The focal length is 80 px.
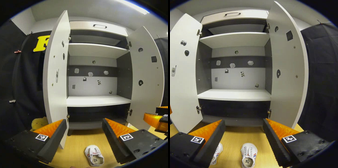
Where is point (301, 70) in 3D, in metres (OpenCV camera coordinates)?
(0.126, -0.041, 0.179)

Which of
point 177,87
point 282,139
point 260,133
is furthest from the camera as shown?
point 260,133

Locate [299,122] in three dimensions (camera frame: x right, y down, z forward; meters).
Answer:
(0.693, 0.611, 0.895)

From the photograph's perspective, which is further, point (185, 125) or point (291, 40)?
point (185, 125)

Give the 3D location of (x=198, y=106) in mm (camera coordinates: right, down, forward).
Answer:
(-351, 164, 398)

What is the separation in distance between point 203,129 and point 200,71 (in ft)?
1.66

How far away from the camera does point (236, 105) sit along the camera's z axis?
0.72 m

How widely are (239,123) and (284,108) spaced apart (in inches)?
12.72

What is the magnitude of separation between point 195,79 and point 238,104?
468 mm

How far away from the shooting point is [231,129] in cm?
51.1

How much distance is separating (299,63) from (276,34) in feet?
0.73

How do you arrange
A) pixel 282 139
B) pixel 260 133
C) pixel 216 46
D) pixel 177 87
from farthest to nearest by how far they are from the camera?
pixel 216 46, pixel 260 133, pixel 177 87, pixel 282 139

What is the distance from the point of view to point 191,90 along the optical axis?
34.3 cm

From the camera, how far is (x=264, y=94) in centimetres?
52.1

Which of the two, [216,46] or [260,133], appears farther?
[216,46]

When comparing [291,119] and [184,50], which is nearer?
[291,119]

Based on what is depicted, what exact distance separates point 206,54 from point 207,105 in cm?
47.7

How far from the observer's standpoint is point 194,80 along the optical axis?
376mm

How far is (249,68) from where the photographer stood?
0.68 meters

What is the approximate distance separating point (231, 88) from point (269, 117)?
17.19 inches

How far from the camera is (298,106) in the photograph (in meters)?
0.19

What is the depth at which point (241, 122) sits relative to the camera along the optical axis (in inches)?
18.28

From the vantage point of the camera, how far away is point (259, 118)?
0.53 meters
